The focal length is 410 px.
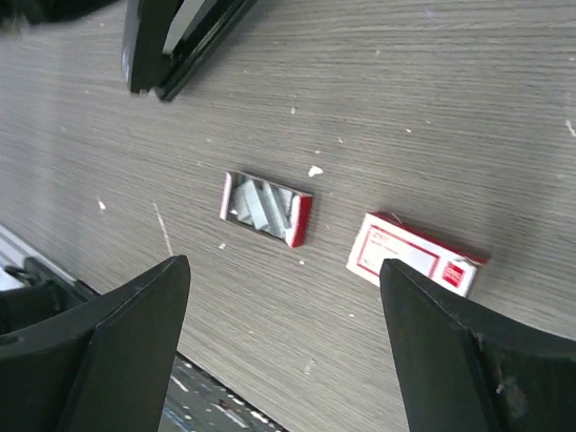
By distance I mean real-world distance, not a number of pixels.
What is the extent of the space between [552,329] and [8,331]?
508 mm

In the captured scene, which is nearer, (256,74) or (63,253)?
(256,74)

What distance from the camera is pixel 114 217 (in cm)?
43.2

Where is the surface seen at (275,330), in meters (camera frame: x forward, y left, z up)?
(0.306, 0.009, -0.085)

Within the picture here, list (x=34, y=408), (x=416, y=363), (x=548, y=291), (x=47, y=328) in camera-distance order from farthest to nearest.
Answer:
(x=548, y=291)
(x=416, y=363)
(x=47, y=328)
(x=34, y=408)

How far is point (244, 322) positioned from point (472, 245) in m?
0.183

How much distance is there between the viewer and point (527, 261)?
0.663 ft

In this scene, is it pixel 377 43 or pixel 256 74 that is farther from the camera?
pixel 256 74

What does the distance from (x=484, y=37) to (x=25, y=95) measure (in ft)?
1.873

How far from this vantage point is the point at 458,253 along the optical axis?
21.0cm

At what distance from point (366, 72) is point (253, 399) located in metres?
0.255

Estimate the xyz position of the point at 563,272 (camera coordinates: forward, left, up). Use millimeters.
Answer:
(193, -130, -27)

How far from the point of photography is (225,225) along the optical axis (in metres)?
0.331

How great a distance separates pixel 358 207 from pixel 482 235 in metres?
0.074

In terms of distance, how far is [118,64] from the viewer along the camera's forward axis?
409mm

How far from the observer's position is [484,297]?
21.2 cm

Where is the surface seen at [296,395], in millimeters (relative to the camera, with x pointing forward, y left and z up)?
(297, -7, -130)

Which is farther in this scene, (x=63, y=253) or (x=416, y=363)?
(x=63, y=253)

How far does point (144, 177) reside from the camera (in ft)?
1.293

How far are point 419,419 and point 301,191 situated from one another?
0.191 m

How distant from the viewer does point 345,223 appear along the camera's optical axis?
26.4cm

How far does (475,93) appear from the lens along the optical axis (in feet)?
0.694

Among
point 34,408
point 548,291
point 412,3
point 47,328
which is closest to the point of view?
point 34,408
